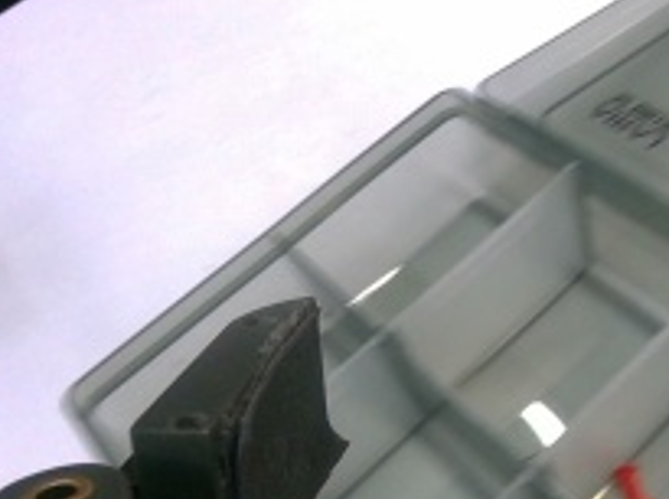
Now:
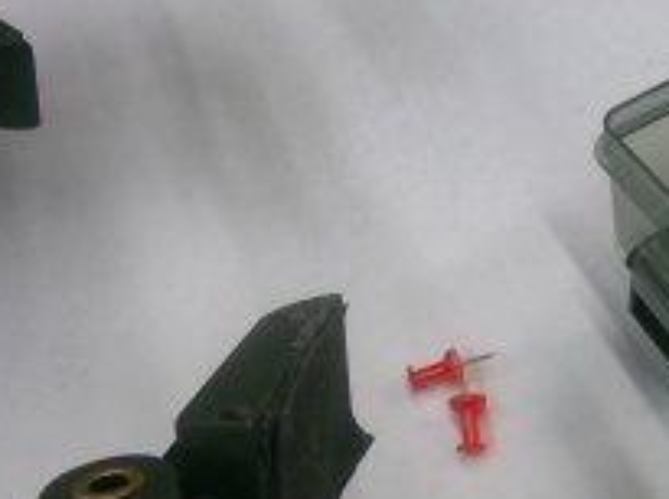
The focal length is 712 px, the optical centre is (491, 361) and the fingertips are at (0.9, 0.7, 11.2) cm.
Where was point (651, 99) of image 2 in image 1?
[109, 368]
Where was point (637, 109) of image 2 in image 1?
[102, 376]
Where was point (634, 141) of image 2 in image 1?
[104, 410]
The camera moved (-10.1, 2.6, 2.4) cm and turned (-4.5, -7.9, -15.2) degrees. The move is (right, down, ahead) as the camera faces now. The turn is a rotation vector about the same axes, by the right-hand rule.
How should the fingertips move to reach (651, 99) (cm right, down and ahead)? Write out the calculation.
Match in image 1: (109, 368)
Lens distortion: small
Without the rotation = (109, 368) rotated by (4.5, 7.9, 15.2) degrees = (242, 231)
Shift in x = 242 − 651 = -409 px
Pixels from centre = 242 − 491 = -249 px
Depth = (focal length × move right − pixels from centre × move ahead) ÷ shift = (712 × (-10.1) − (-249) × 2.4) ÷ (-409) = (-7191.2 − (-597.6)) ÷ (-409) = -6593.6 ÷ (-409) = 16.1 cm
Right of the camera = (x − centre x) × depth ÷ focal length = (651 − 491) × 16.1 ÷ 712 = 3.6 cm
Down from the camera = (y − centre y) × depth ÷ focal length = (99 − 361) × 16.1 ÷ 712 = -5.9 cm
From the fingertips = (right, down, depth) − fingertips = (3.6, -5.9, 16.1) − (0.9, 0.7, 11.2) = (2.7, -6.6, 4.9) cm
Between the fingers? no
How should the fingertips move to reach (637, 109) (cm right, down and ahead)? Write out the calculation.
Match in image 1: (102, 376)
Lens distortion: small
Without the rotation = (102, 376) rotated by (4.5, 7.9, 15.2) degrees = (234, 237)
Shift in x = 234 − 637 = -403 px
Pixels from centre = 234 − 491 = -257 px
Depth = (focal length × move right − pixels from centre × move ahead) ÷ shift = (712 × (-10.1) − (-257) × 2.4) ÷ (-403) = (-7191.2 − (-616.8)) ÷ (-403) = -6574.4 ÷ (-403) = 16.3 cm
Right of the camera = (x − centre x) × depth ÷ focal length = (637 − 491) × 16.3 ÷ 712 = 3.3 cm
Down from the camera = (y − centre y) × depth ÷ focal length = (109 − 361) × 16.3 ÷ 712 = -5.8 cm
From the fingertips = (right, down, depth) − fingertips = (3.3, -5.8, 16.3) − (0.9, 0.7, 11.2) = (2.4, -6.5, 5.1) cm
Between the fingers? no
